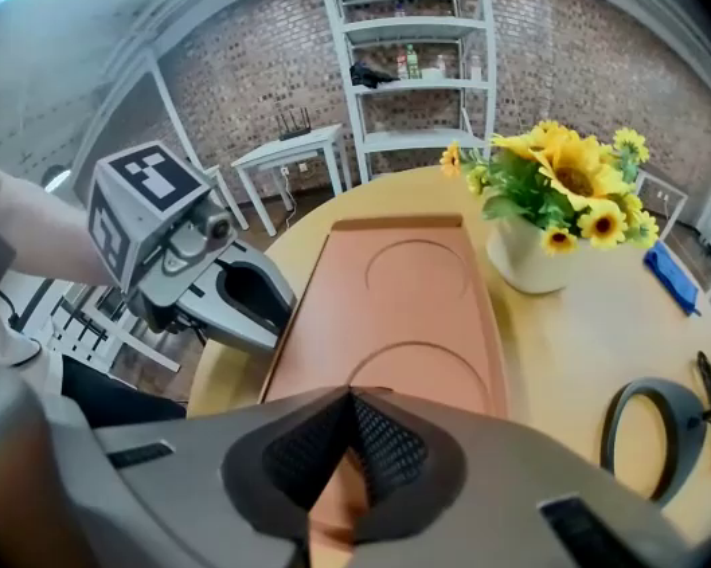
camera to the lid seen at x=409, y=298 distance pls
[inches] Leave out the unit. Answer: 5.4
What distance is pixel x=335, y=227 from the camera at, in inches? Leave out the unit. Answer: 8.2
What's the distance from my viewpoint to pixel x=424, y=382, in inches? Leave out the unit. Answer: 3.8
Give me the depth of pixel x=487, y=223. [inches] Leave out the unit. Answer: 11.2
